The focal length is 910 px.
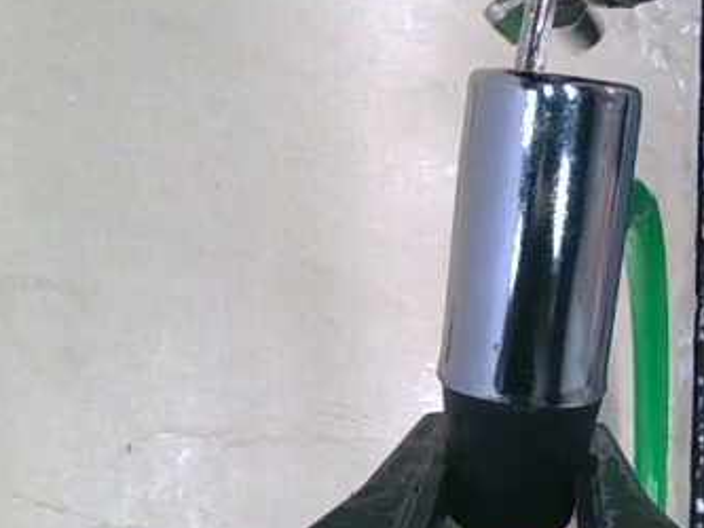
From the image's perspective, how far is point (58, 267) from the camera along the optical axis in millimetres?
384

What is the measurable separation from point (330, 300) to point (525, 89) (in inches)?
10.47

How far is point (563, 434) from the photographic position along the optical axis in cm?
10.9

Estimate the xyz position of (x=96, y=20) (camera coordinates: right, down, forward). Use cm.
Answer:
(-9.2, -9.1, 37.3)

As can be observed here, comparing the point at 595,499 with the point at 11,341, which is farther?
the point at 11,341

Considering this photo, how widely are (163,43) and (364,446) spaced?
0.172m

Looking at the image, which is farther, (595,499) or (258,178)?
(258,178)

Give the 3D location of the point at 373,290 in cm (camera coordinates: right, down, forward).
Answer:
(1.0, 1.0, 36.1)

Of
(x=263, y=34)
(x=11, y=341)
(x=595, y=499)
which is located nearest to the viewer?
(x=595, y=499)

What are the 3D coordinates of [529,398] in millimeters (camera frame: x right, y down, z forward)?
(21, 16, 107)

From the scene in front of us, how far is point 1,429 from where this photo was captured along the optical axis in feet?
1.293

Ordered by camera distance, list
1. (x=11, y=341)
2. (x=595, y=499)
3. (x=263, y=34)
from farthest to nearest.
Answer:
(x=11, y=341) > (x=263, y=34) > (x=595, y=499)

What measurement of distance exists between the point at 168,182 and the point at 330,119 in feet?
0.220

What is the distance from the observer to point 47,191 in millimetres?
382

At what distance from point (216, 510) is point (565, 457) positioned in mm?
291

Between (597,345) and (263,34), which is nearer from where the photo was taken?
(597,345)

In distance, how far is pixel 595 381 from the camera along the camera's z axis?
4.29 inches

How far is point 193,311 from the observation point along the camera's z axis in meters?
0.375

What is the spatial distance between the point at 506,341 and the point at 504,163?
2.1 cm

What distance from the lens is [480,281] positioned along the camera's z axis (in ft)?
0.355

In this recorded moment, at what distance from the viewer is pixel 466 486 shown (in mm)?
112

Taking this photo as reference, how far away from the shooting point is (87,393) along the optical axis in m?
0.386

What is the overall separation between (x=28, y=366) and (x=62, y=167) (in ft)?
0.258
